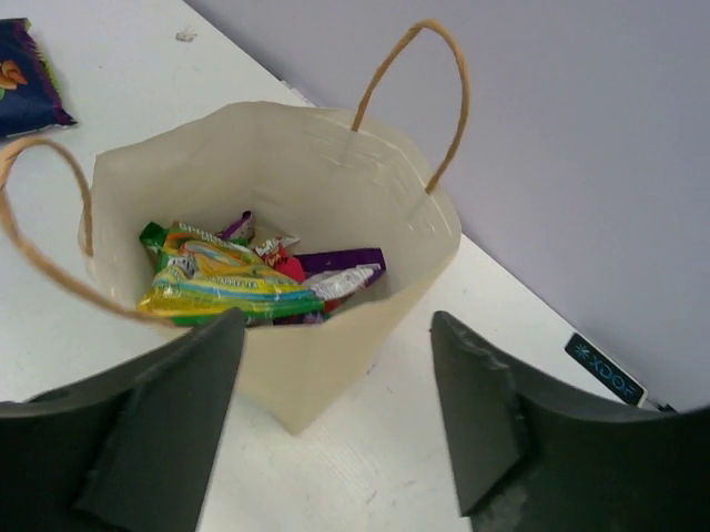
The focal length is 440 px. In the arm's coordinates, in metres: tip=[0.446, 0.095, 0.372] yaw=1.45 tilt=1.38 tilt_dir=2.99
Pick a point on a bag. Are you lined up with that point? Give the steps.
Bag: pixel (331, 177)
Spot straight below the gripper: (288, 441)
Gap right in the image ≈ 0.012 m
Gap up in the image ≈ 0.191 m
Image right, in the arm's axes = (cos(yaw), sin(yaw)) = (cos(1.45), sin(1.45)) = (0.121, 0.993)
Image up, in the arm's axes = (-sin(yaw), cos(yaw)) = (-0.993, 0.121)
Move = gap right × image right + gap up × image up = 0.012 × (0.121, 0.993) + 0.191 × (-0.993, 0.121) = (-0.188, 0.035) m
New position = tip + move = (0.446, 0.095) + (-0.188, 0.035) = (0.258, 0.130) m
Length of the move = √((-0.188)² + 0.035²) = 0.191 m
Lined up (within 0.02 m)? 0.191 ≥ 0.02, so no
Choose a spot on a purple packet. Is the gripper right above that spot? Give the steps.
Purple packet: pixel (242, 227)
Spot straight below the gripper: (288, 441)
Gap right in the image ≈ -0.068 m
Gap up in the image ≈ 0.196 m
Image right, in the arm's axes = (cos(yaw), sin(yaw)) = (cos(1.45), sin(1.45)) = (0.121, 0.993)
Image up, in the arm's axes = (-sin(yaw), cos(yaw)) = (-0.993, 0.121)
Move = gap right × image right + gap up × image up = -0.068 × (0.121, 0.993) + 0.196 × (-0.993, 0.121) = (-0.203, -0.044) m
New position = tip + move = (0.446, 0.095) + (-0.203, -0.044) = (0.243, 0.051) m
Length of the move = √((-0.203)² + (-0.044)²) = 0.208 m
Lined up (within 0.02 m)? 0.208 ≥ 0.02, so no
